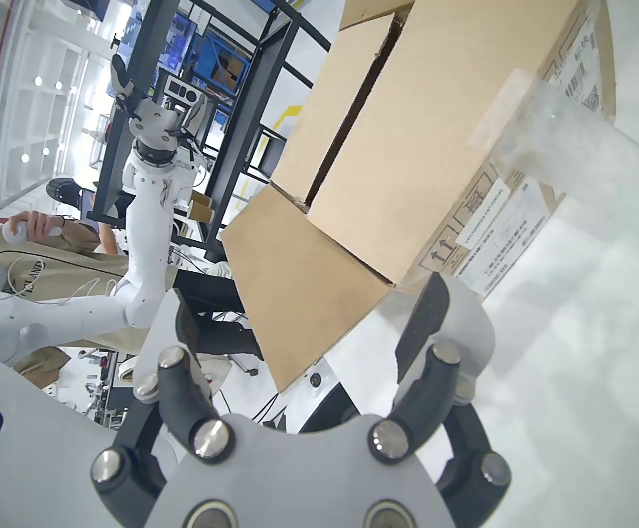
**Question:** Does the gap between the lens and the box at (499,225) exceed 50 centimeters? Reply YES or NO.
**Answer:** NO

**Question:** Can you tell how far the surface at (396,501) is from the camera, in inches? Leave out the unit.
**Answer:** 1.9

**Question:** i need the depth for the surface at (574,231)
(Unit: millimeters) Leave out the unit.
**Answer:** 213

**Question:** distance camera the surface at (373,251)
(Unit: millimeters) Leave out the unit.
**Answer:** 187

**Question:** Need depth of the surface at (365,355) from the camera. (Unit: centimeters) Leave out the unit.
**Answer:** 38.0

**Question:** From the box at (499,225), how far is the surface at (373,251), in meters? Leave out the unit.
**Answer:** 0.110

